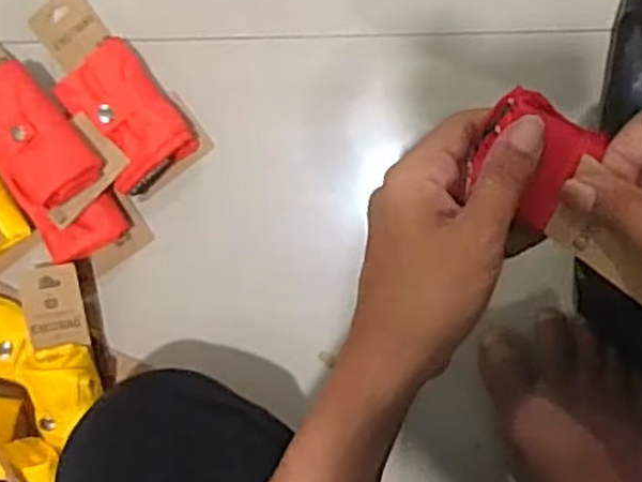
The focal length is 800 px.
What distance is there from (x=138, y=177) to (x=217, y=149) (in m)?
0.06

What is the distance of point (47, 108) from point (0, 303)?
0.15 metres

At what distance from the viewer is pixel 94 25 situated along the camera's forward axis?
0.58 m

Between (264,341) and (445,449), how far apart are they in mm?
153

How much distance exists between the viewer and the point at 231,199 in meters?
0.59

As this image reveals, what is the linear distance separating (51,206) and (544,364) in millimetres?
350

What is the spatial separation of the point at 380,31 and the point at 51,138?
23.8 cm

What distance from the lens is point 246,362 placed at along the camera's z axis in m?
0.60

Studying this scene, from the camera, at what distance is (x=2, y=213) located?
58.0 cm

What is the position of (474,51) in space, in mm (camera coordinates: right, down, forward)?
(103, -128, 541)

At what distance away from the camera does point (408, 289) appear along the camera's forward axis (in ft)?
1.23

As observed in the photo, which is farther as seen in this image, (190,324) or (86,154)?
(190,324)

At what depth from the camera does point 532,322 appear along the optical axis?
21.92 inches

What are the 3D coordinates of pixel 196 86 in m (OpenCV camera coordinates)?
(-0.091, -0.113, 0.579)

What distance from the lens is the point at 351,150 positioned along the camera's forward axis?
57.7 cm

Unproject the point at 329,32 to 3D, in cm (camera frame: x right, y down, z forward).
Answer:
(0.5, -14.9, 56.8)

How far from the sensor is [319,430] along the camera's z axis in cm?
38.0

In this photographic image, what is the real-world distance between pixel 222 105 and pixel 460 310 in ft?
0.91

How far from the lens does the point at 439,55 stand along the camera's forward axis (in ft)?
1.79
